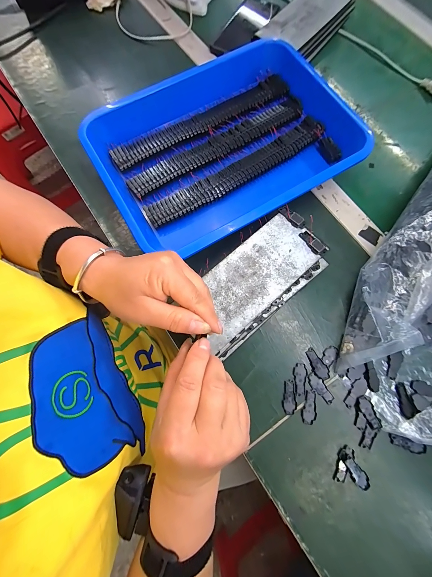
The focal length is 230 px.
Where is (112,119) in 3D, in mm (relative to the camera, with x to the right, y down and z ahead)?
(-156, -253, 350)

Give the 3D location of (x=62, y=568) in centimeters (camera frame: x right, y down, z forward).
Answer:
(-10.3, 18.8, 15.6)

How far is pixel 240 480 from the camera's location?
458 mm

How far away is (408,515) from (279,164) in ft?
1.540

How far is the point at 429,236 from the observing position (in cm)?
28.7

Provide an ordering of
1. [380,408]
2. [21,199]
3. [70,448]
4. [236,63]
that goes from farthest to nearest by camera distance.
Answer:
1. [236,63]
2. [380,408]
3. [21,199]
4. [70,448]

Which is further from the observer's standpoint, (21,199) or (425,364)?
(425,364)

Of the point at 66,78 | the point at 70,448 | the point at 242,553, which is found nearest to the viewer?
the point at 70,448

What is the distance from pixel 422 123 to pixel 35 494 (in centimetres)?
69.4

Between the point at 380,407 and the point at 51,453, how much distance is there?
0.348m

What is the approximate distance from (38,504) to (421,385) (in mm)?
402

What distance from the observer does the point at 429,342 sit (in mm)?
305

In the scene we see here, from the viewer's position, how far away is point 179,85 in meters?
0.361

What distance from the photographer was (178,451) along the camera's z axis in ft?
0.510

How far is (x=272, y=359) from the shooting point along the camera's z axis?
298 millimetres

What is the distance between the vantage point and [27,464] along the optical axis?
0.552 feet

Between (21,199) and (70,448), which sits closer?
(70,448)

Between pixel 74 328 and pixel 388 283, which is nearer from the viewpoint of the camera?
pixel 74 328

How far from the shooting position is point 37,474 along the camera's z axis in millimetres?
169

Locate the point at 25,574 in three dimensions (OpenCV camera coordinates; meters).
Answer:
(-0.115, 0.173, 0.141)

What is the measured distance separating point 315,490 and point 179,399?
230mm

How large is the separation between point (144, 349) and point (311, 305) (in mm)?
237

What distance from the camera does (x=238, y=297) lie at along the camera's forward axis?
280mm
